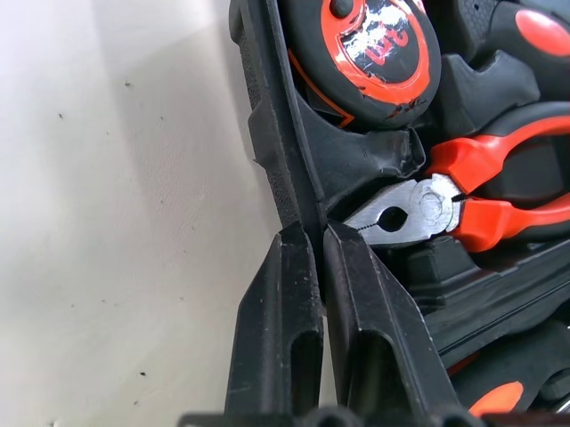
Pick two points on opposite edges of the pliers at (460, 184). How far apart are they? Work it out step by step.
Physical size ≈ 3.9 cm
Edge pixels: (452, 139), (474, 251)
Size in pixels = √((474 − 452)² + (251 − 139)²) = 114 px
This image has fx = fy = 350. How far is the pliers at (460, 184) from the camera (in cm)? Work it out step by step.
Depth = focal length × physical size ÷ size in pixels = 350 × 3.9 ÷ 114 = 12.0 cm
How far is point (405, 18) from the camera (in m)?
0.110
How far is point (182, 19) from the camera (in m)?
0.118
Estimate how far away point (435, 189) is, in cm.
11.4
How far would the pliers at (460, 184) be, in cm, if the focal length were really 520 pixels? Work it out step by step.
Depth = focal length × physical size ÷ size in pixels = 520 × 3.9 ÷ 114 = 17.8 cm
